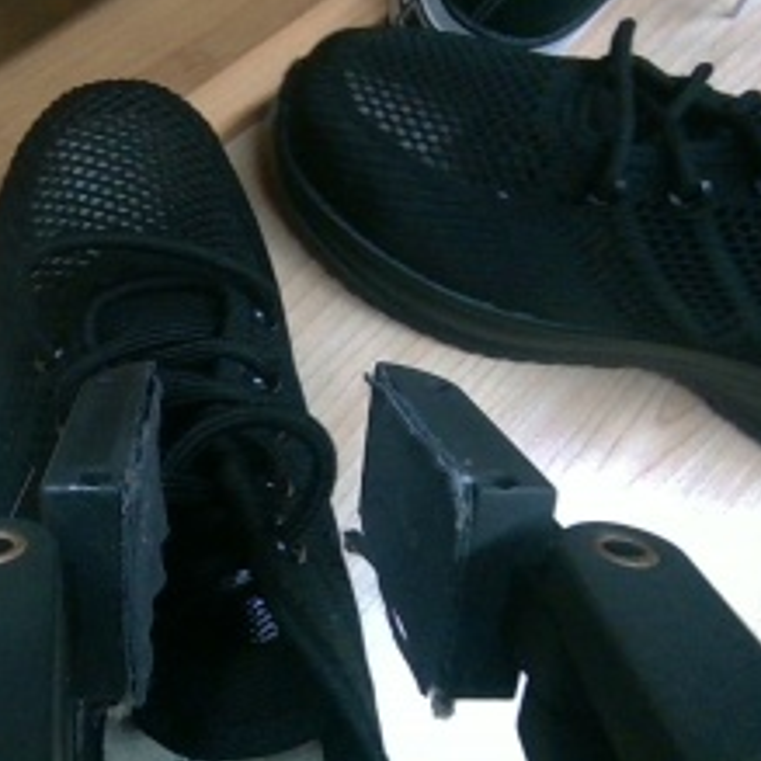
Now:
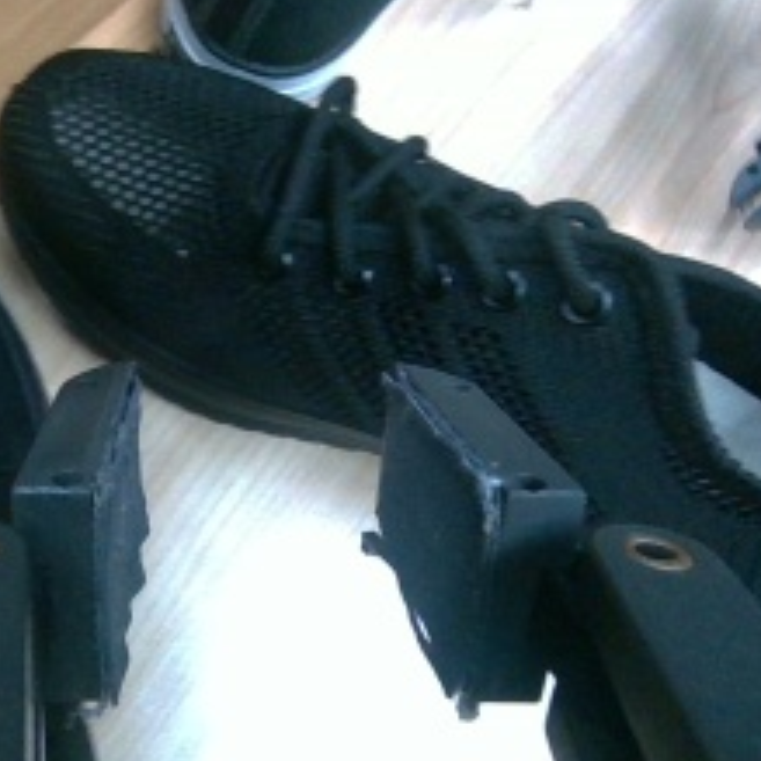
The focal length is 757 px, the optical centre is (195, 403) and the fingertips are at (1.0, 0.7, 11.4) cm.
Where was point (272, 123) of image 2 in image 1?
[561, 71]
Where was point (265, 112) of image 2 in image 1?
[549, 64]
